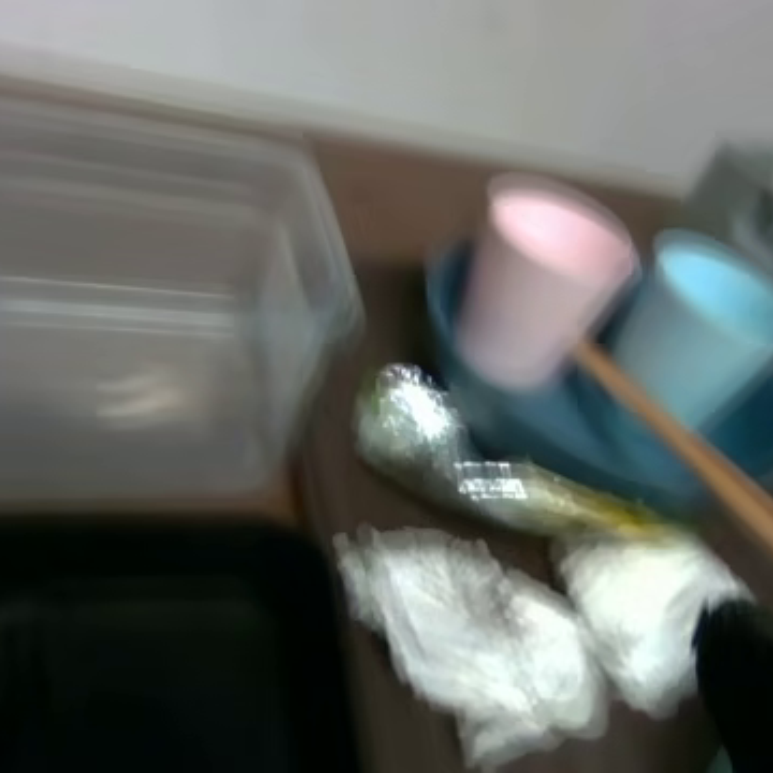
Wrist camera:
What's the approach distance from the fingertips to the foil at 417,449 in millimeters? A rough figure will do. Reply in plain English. 198 millimeters along the approach axis.
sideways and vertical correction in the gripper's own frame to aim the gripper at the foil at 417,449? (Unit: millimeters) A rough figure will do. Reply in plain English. Go 18 millimeters right and 91 millimeters down.
